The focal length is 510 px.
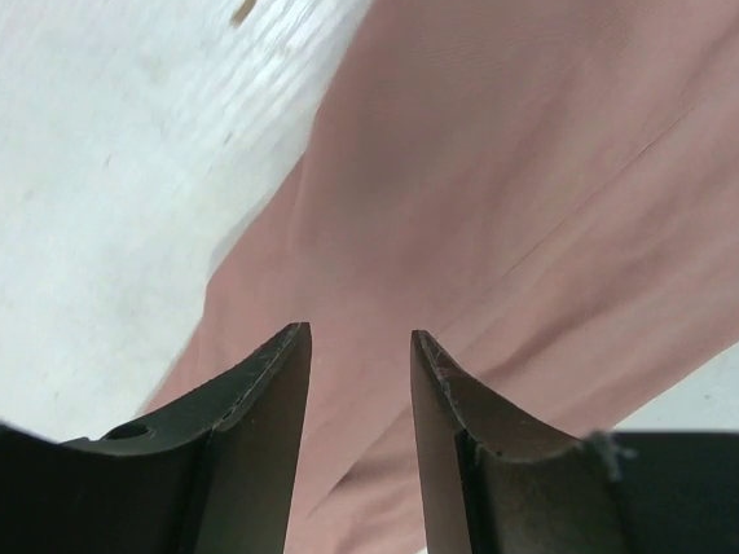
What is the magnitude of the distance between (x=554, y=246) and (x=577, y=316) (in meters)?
0.036

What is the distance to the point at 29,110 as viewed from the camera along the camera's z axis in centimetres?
17.8

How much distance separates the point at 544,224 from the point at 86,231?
17.9 centimetres

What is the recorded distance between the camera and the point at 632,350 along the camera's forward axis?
218mm

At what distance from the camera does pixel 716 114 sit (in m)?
0.169

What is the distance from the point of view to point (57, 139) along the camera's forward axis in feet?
0.600

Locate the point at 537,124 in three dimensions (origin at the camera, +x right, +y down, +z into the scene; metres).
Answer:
(0.058, -0.052, 0.174)

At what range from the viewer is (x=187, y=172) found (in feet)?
0.616

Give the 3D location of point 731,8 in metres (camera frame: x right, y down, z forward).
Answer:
(0.111, -0.082, 0.153)

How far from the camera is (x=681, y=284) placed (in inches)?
7.89

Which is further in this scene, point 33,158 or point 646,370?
point 646,370

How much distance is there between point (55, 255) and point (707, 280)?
0.263 meters

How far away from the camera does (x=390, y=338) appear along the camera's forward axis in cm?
22.3

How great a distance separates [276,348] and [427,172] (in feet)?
0.306

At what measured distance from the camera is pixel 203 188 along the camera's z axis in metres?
0.190

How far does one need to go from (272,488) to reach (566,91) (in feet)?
0.491

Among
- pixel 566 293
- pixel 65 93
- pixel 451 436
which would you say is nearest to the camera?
pixel 451 436

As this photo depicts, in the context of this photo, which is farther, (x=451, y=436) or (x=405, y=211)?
(x=405, y=211)

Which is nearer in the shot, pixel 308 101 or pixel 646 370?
pixel 308 101

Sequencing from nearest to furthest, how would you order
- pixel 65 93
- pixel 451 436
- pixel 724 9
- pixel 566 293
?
pixel 451 436 → pixel 724 9 → pixel 65 93 → pixel 566 293

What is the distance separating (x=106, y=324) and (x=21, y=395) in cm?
7.1

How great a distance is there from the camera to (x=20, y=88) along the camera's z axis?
174 millimetres

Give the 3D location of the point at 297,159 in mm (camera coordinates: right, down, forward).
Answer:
(-26, -42, 184)
